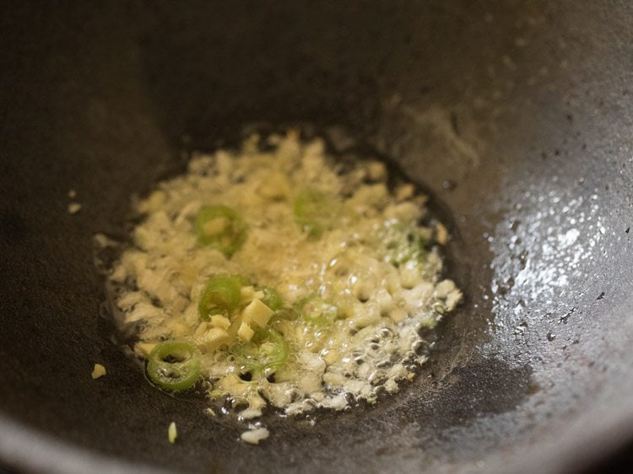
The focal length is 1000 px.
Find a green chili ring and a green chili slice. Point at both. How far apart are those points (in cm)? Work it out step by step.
Green chili ring: at (174, 365), depth ≈ 20.8 cm
Green chili slice: at (263, 352), depth ≈ 21.1 cm
Offset in the image plane ≈ 1.9 cm
Depth offset = 21.1 - 20.8 = 0.3 cm
Distance = √(offset in the image plane² + depth offset²) = √(1.9² + 0.3²) = 1.9 cm
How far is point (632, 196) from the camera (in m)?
0.210
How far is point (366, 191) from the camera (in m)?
0.249
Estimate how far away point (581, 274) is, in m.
0.212
